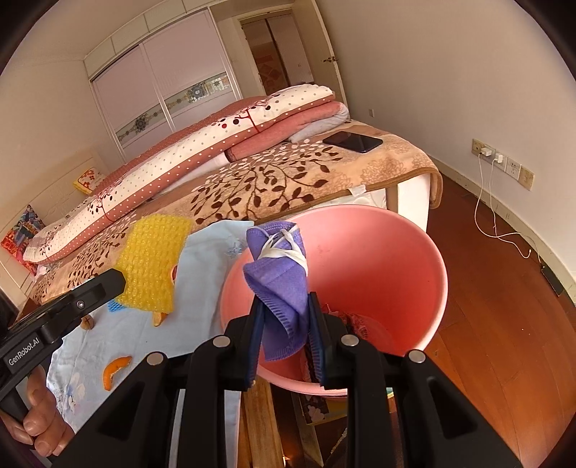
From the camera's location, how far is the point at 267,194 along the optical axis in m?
0.43

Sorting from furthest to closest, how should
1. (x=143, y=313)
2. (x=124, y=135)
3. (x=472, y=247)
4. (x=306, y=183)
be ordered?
1. (x=124, y=135)
2. (x=472, y=247)
3. (x=306, y=183)
4. (x=143, y=313)

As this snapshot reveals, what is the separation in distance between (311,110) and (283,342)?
61.5 centimetres

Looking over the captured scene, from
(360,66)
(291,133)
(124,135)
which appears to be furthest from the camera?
(124,135)

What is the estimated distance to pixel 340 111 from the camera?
565mm

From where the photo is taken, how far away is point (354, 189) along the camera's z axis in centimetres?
39.8

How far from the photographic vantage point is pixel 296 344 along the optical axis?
0.11m

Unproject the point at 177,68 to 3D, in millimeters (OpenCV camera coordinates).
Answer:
(-1231, -1993, 1685)

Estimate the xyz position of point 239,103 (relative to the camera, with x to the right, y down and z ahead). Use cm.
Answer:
(-33.4, -101.5, 134.0)

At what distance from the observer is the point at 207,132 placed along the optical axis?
0.54 m

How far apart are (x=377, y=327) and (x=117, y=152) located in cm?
321.2

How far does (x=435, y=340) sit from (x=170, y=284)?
27.92 inches

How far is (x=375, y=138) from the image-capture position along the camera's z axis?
44.4 centimetres

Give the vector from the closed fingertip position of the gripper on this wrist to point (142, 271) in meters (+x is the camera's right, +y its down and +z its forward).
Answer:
(-0.101, -0.017, 0.002)

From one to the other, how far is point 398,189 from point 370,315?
0.27 metres

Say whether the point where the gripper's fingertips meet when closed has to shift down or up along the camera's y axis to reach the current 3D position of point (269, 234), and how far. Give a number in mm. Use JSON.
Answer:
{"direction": "up", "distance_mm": 44}

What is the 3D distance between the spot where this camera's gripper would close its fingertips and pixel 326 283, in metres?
0.23

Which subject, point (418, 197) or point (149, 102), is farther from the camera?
point (149, 102)

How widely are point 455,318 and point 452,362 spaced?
0.15 m

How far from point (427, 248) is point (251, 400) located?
0.857 feet

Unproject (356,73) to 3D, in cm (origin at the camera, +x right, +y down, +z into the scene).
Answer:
(69.1, -168.1, 162.7)

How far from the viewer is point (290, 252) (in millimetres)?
136

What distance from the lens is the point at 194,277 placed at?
312mm

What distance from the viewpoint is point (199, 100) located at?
1.99 metres

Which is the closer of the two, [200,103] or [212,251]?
[212,251]

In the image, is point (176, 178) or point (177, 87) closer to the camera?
point (176, 178)

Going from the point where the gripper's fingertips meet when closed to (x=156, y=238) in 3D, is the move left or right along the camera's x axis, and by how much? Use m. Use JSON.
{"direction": "left", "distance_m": 0.098}
